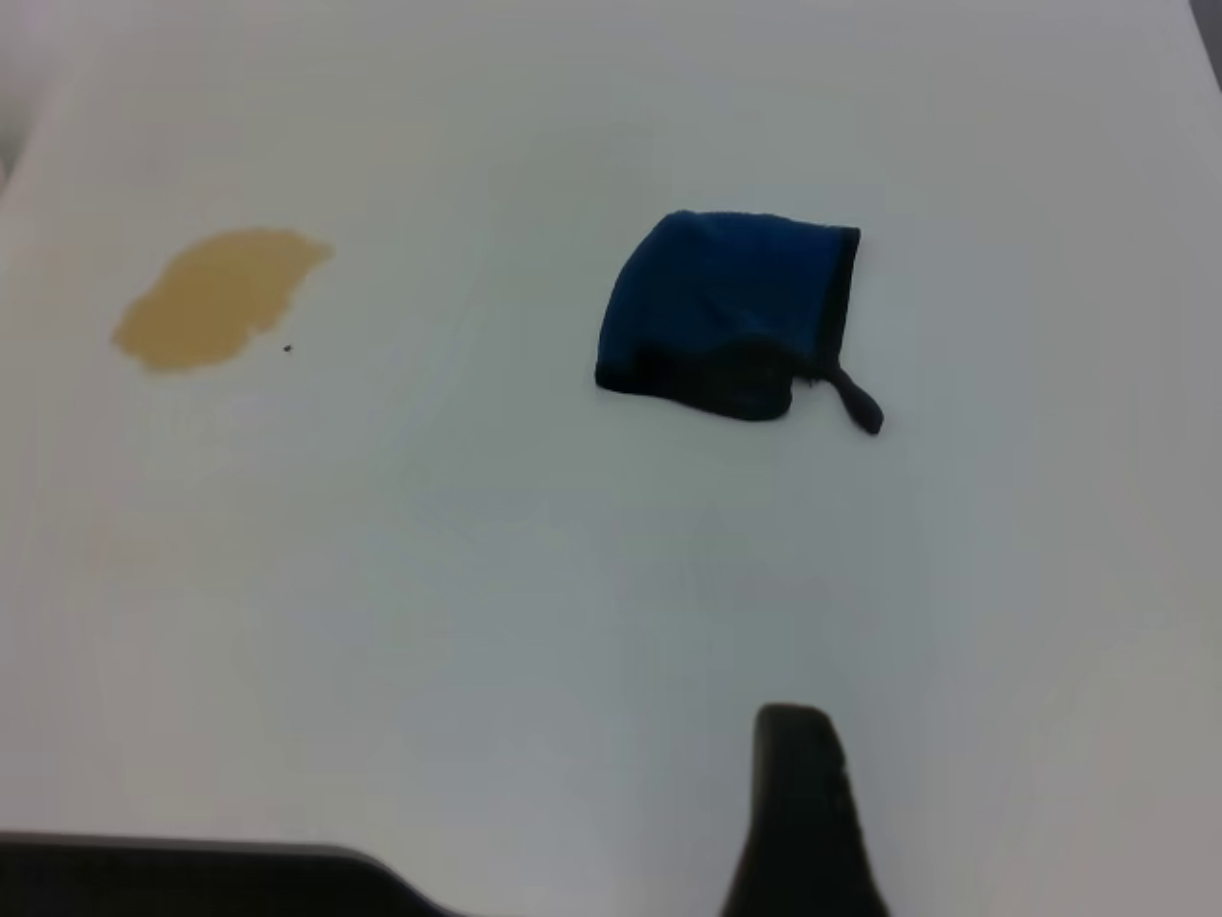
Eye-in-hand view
From the camera's view, does putting your hand on the right side of the blue rag near column 728, row 335 and pushing move the blue rag near column 728, row 335 toward the tea stain near column 214, row 297? -> yes
Which direction, left or right in the image, do you nudge the tea stain near column 214, row 297 to move it nearer the blue rag near column 728, row 335? -> right
